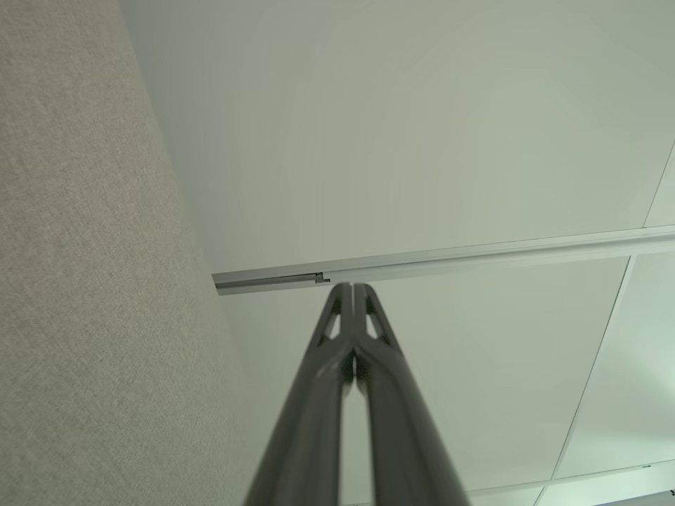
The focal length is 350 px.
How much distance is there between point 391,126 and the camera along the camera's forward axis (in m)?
0.53

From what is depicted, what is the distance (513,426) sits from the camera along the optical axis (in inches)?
35.08

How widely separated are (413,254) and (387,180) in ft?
0.50

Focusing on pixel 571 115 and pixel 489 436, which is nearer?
pixel 571 115

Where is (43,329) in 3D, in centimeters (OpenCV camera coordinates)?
(-14.8, 3.8, 17.8)

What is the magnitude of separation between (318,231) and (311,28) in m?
0.32

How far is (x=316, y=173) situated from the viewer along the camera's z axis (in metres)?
0.58

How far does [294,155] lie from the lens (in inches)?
22.26

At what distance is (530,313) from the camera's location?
70.2 centimetres

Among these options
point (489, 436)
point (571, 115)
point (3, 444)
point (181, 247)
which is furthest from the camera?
point (489, 436)

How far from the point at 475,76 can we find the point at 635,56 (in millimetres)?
242

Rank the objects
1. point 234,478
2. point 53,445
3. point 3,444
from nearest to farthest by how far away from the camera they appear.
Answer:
point 3,444, point 53,445, point 234,478

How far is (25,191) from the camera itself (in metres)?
0.17

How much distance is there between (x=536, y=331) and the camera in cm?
72.5

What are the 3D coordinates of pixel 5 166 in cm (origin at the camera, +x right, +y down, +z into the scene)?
(-15.7, -4.1, 16.4)

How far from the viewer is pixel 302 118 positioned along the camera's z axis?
0.54 metres

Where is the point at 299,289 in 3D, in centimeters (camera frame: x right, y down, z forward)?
(-7.7, 7.1, 69.1)

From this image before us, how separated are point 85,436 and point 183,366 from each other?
122 millimetres

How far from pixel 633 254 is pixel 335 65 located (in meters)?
0.65

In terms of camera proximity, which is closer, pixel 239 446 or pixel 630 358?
pixel 239 446

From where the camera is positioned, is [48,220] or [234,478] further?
[234,478]

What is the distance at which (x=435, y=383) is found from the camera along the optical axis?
2.653 feet

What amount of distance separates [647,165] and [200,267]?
0.72m
